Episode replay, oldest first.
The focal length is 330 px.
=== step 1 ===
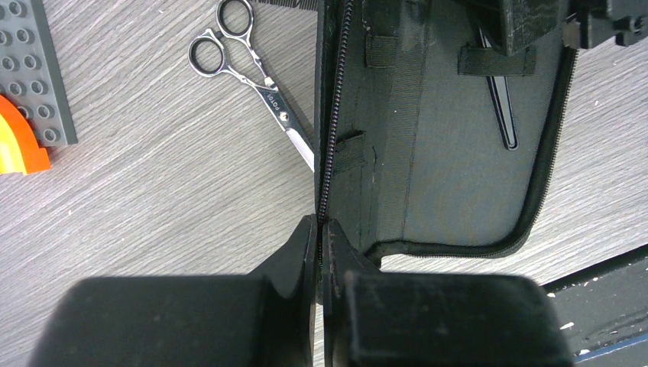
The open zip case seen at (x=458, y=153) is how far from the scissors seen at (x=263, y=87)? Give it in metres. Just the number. 0.132
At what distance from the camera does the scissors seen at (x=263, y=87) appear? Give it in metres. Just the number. 0.211
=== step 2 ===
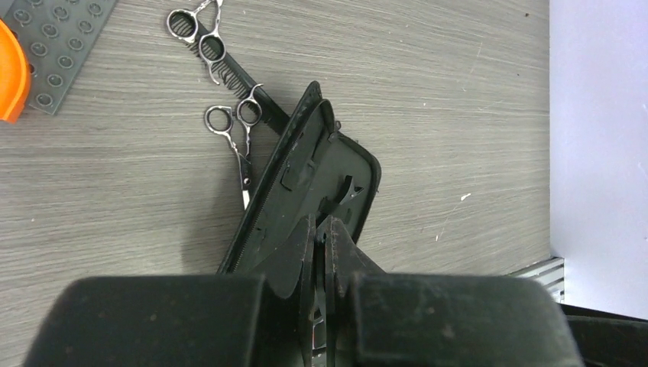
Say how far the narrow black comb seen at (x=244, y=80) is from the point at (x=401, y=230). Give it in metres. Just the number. 0.275
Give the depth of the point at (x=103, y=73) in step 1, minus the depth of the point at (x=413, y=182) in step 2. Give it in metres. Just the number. -0.232
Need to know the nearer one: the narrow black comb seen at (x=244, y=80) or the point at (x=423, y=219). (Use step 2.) narrow black comb seen at (x=244, y=80)
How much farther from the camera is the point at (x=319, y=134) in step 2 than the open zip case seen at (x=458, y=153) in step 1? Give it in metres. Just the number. 0.148
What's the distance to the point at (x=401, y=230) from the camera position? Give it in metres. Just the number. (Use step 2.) 0.447
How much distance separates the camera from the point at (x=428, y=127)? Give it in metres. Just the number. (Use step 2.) 0.471
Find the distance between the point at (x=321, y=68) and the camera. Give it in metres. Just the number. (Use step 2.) 0.374
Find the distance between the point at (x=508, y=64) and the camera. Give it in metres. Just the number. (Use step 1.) 0.189
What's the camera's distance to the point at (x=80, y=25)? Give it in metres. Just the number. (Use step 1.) 0.218
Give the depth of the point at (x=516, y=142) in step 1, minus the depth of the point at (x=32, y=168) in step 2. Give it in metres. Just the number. -0.038
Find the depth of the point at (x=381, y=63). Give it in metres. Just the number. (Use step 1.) 0.182
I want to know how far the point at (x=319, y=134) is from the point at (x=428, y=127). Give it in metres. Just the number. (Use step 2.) 0.193
